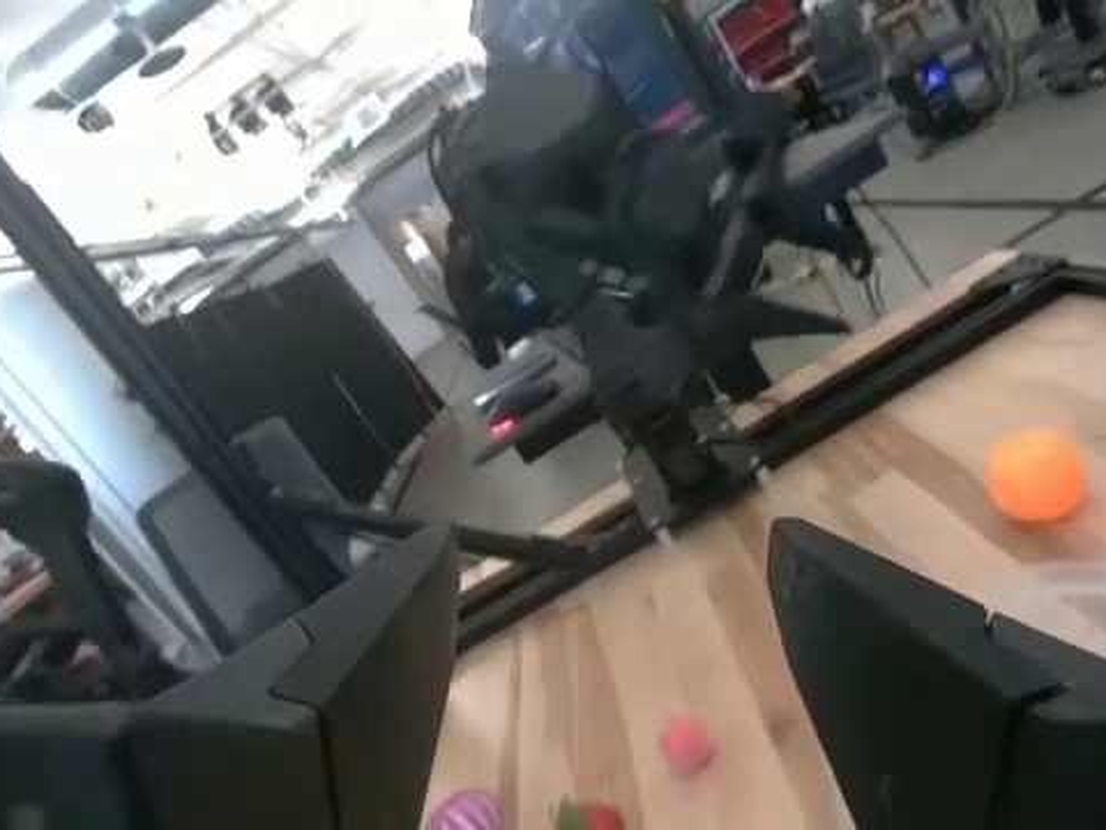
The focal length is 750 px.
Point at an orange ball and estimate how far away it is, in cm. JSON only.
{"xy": [1035, 464], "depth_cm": 44.0}
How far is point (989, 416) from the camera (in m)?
0.575
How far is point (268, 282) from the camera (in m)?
4.650
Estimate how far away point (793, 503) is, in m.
0.630
